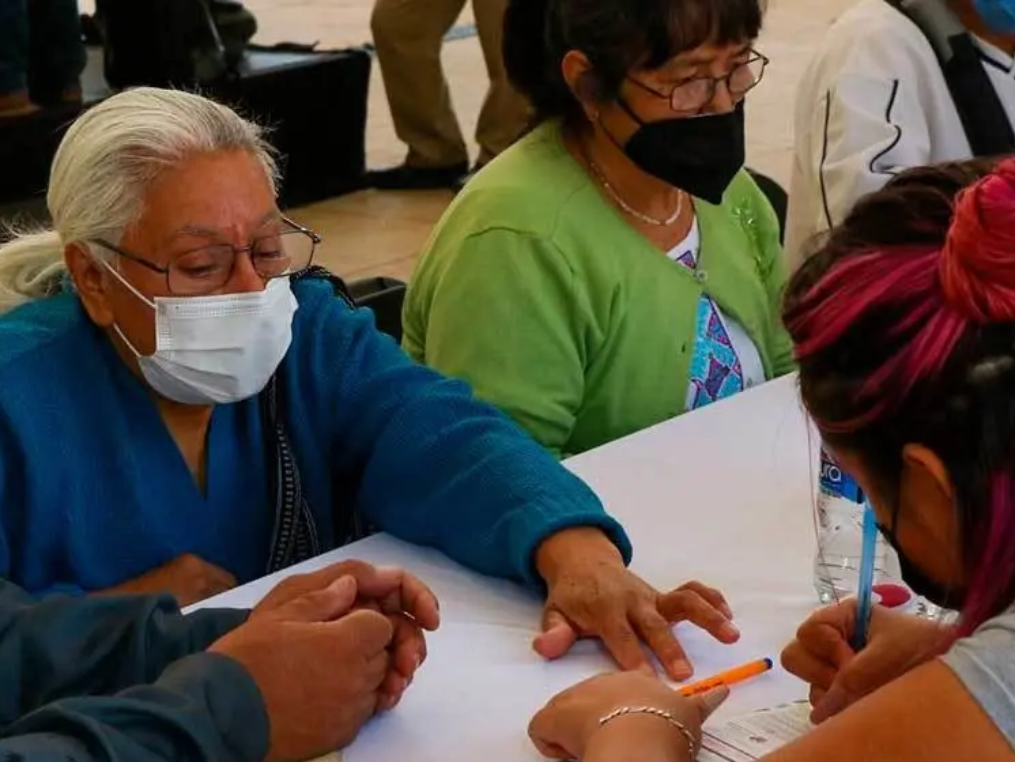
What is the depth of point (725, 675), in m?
1.58
